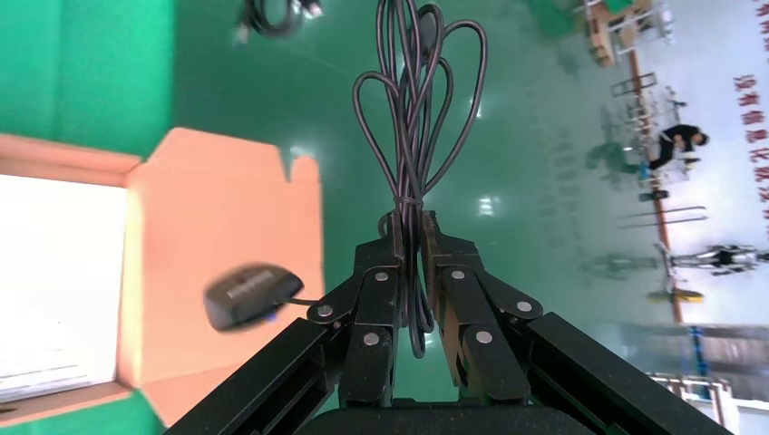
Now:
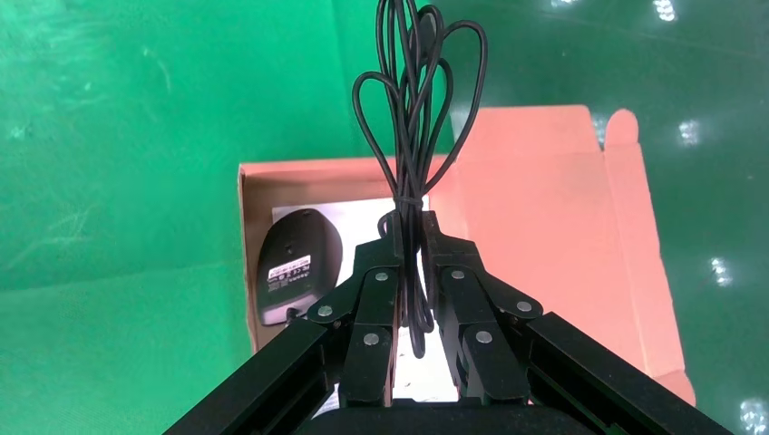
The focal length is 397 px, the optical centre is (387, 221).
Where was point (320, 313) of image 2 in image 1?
on the gripper
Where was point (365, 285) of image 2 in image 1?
on the gripper
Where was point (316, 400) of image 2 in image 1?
on the gripper
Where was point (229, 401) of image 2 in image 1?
on the gripper
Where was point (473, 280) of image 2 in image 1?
on the gripper
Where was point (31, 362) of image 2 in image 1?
out of view
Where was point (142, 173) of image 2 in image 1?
out of view
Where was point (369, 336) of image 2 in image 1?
on the gripper
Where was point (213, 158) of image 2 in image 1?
out of view
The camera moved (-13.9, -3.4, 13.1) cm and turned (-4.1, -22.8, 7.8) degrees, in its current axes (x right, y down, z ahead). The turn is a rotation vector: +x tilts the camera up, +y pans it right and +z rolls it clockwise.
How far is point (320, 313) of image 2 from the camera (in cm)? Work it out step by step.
Match in image 1: it moves with the camera, so can't triangulate
Depth ≈ 10.1 cm
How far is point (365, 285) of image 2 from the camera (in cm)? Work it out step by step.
Match in image 1: it moves with the camera, so can't triangulate
Depth ≈ 11.1 cm
